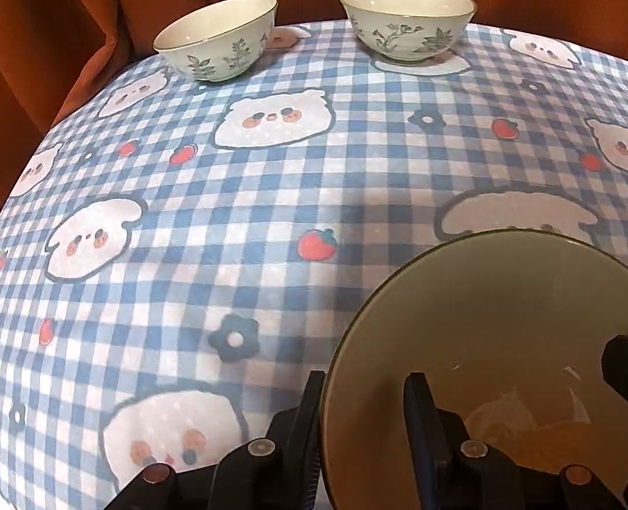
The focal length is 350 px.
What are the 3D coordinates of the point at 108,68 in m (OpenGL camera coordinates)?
(-0.297, 0.267, -0.384)

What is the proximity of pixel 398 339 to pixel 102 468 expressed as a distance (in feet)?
0.641

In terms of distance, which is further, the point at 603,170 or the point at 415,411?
the point at 603,170

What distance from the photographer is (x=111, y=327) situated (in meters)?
0.203

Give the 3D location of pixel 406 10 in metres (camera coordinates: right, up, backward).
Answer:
(0.085, 0.262, -0.297)

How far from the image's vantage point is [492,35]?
0.329 metres

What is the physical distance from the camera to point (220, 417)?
165 millimetres

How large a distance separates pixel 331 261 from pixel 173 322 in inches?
3.97

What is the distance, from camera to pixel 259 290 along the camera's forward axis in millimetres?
199

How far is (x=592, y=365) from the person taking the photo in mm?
99

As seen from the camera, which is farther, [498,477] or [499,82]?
[499,82]

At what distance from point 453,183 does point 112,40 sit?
451 mm

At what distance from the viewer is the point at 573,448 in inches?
3.76

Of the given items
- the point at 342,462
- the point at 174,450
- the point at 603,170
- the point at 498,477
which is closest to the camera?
the point at 498,477

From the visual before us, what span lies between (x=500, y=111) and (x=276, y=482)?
0.303 metres

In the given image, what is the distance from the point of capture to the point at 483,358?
0.116 meters

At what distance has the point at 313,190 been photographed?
0.231m

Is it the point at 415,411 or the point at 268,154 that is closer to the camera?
the point at 415,411

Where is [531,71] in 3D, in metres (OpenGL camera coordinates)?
(0.223, 0.208, -0.290)

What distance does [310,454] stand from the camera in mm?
75

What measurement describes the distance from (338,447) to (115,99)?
1.528ft

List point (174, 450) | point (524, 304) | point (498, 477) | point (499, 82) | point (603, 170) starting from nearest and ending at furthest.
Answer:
1. point (498, 477)
2. point (524, 304)
3. point (174, 450)
4. point (603, 170)
5. point (499, 82)
